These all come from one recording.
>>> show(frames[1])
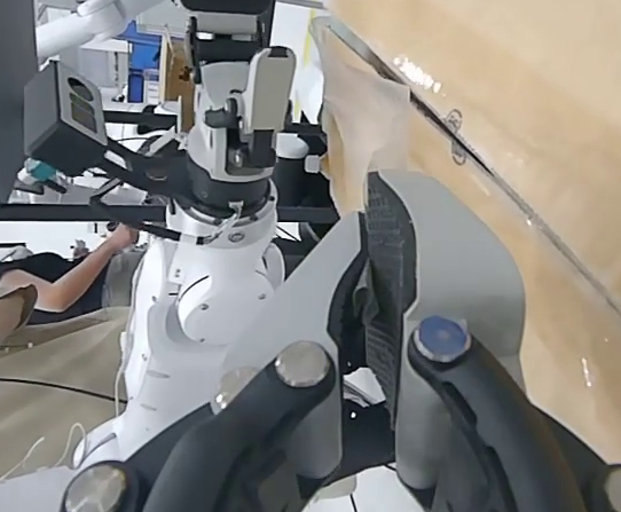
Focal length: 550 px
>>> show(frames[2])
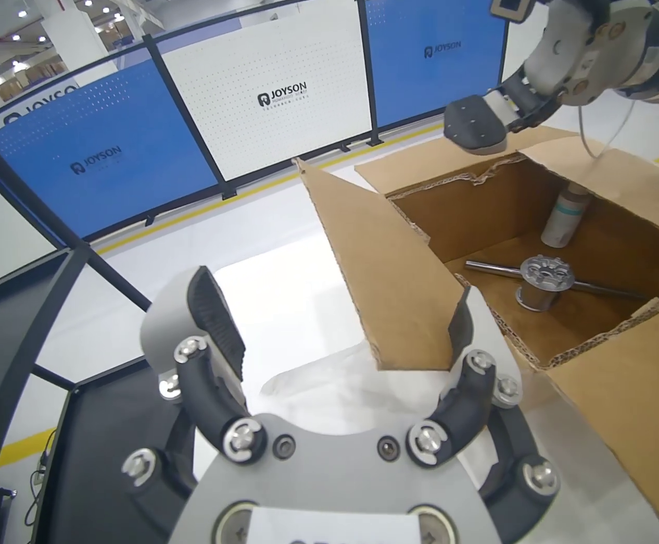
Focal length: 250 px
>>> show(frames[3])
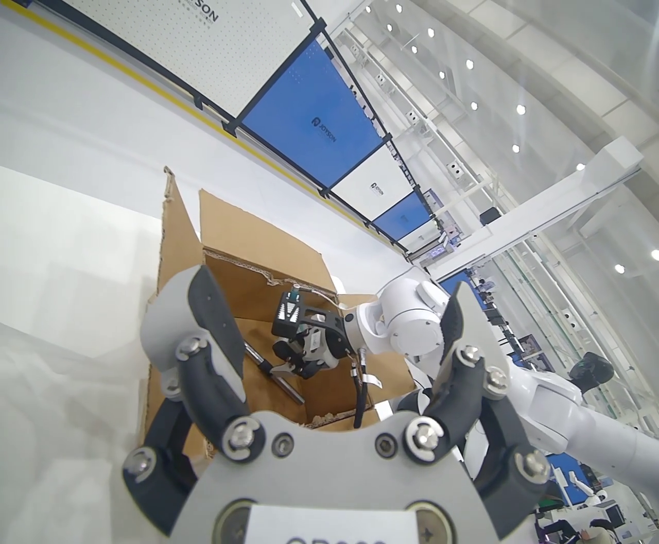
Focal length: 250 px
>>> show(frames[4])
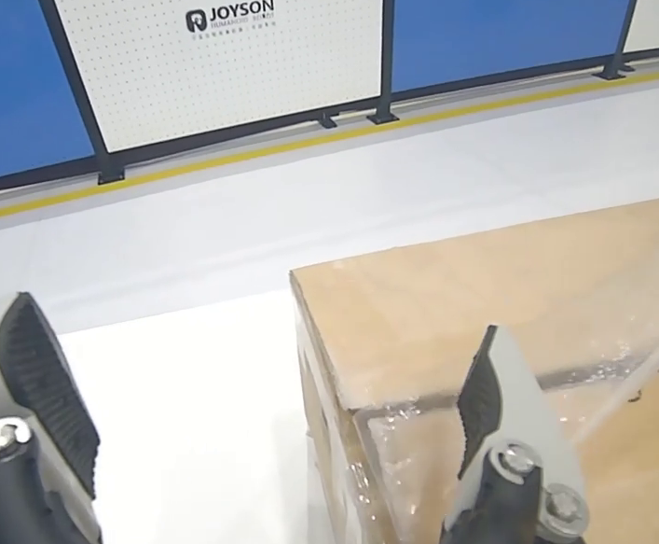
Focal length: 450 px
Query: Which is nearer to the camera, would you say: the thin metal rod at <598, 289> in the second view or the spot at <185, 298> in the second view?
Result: the spot at <185, 298> in the second view
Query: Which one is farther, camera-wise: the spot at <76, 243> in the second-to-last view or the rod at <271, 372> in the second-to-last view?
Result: the rod at <271, 372> in the second-to-last view
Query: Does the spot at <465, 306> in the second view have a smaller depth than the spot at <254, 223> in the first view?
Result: yes
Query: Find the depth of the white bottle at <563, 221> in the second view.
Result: 13.3 inches
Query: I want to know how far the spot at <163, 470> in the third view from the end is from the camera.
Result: 2.4 inches
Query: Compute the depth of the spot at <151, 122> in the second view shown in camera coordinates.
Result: 68.2 inches
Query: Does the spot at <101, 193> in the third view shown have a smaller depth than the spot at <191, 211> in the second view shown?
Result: yes
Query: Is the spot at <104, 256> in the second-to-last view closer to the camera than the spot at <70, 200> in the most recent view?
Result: yes
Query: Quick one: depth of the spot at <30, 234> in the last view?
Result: 69.1 inches
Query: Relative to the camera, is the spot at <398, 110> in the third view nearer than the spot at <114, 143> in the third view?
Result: no
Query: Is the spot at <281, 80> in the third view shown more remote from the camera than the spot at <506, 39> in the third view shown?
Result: no
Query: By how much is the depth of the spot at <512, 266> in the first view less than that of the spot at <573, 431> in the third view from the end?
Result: 5.3 inches
